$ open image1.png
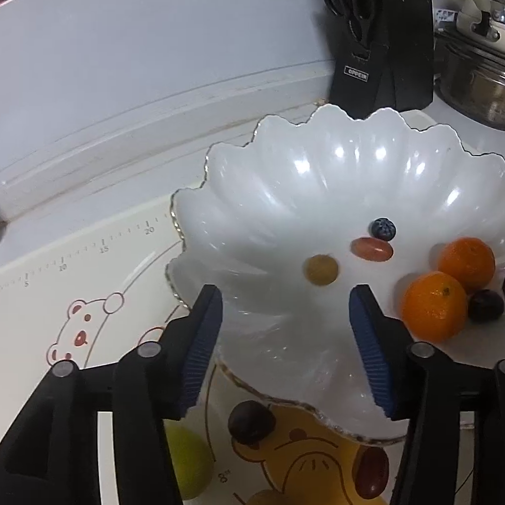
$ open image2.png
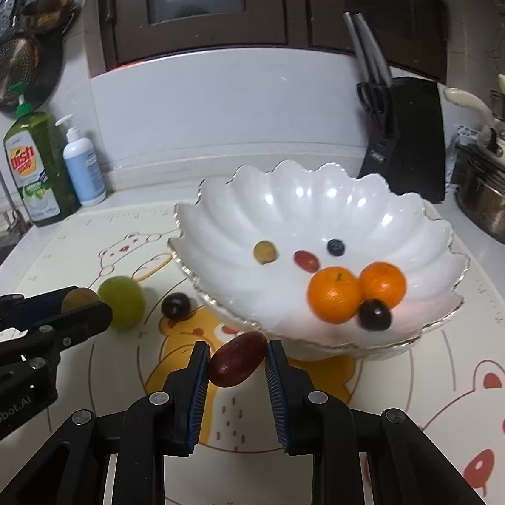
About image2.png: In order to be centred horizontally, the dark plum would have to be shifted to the right.
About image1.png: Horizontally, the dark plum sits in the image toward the right.
